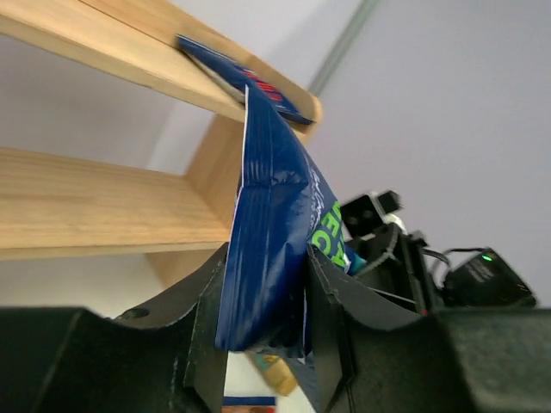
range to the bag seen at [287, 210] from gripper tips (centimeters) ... 2.2
